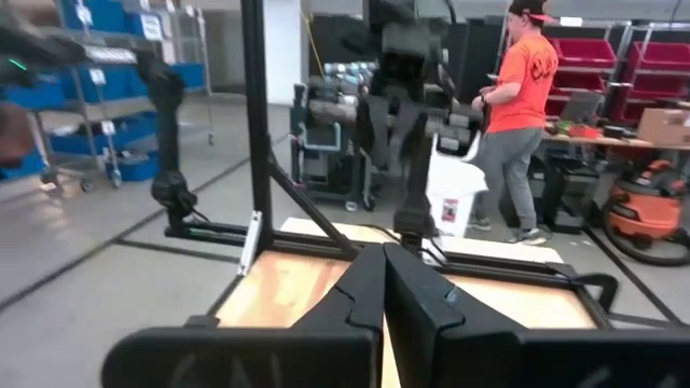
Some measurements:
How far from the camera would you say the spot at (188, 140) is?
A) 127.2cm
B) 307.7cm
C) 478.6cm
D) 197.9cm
C) 478.6cm
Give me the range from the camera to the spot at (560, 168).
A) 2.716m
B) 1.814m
A) 2.716m
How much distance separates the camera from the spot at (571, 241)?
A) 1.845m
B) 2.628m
B) 2.628m
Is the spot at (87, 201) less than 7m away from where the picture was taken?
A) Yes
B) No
A) Yes
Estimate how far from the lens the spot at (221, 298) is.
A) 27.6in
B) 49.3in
A) 27.6in
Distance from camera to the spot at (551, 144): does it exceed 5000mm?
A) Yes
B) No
B) No
